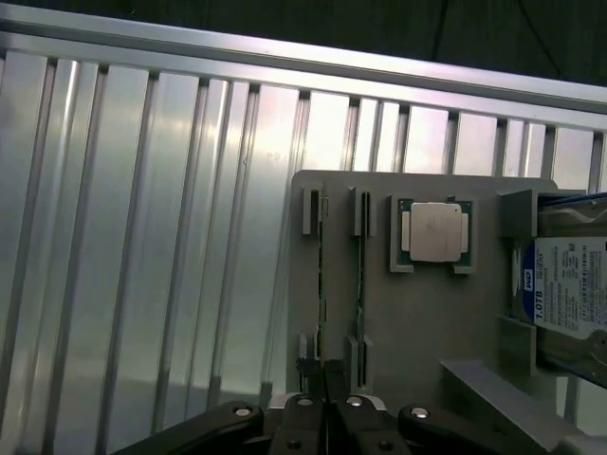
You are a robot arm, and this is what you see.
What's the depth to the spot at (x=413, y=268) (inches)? 11.2 inches
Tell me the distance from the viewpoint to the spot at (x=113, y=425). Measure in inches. 11.0 inches
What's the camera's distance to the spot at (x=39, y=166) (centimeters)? 28.6 centimeters
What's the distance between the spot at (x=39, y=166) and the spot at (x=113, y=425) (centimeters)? 20.6 centimeters
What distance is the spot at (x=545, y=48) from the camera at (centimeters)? 118.4 centimeters
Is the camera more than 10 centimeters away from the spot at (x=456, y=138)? Yep
